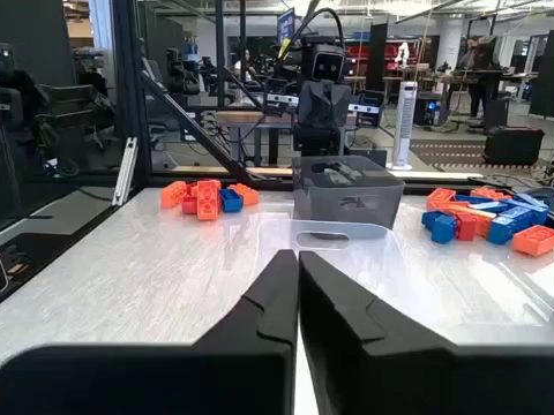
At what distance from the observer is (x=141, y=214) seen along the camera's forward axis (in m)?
0.635

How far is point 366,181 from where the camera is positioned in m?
0.635

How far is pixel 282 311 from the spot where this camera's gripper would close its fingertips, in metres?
0.041

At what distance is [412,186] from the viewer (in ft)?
2.512

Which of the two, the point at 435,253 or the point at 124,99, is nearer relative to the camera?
the point at 435,253

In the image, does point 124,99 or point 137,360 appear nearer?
point 137,360

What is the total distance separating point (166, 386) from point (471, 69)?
4.988 metres

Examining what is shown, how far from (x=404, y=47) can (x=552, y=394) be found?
4.929 metres

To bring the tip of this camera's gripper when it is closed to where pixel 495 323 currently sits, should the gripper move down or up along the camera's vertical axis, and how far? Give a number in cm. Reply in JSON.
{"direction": "down", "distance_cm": 9.6}

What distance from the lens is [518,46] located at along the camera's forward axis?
14.015ft

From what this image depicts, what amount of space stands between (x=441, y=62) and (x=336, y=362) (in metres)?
5.048

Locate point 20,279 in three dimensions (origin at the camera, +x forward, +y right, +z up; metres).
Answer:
(0.423, -0.303, -0.085)

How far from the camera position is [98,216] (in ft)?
2.032

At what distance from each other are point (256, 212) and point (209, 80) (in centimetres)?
238.8

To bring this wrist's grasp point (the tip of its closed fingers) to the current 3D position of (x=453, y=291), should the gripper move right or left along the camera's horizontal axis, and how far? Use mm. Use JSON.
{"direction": "right", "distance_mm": 193}

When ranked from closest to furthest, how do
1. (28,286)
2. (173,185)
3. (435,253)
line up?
(28,286), (435,253), (173,185)

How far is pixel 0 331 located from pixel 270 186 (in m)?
0.528

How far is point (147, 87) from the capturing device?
71.9cm

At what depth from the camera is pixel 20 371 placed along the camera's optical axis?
0.113ft

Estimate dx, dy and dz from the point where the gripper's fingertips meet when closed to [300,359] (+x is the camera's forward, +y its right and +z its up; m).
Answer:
(0.213, 0.016, -0.112)

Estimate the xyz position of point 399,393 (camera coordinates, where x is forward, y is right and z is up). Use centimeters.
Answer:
(4.5, 1.4, -2.2)

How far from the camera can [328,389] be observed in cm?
7.5

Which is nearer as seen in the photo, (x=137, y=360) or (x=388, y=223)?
(x=137, y=360)

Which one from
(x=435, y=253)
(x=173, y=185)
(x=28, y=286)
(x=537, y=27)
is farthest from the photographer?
(x=537, y=27)

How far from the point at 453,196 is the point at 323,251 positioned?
0.311m

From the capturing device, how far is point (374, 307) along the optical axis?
0.234 ft

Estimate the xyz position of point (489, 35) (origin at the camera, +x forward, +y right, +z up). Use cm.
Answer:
(422.5, 233.3, 189.5)
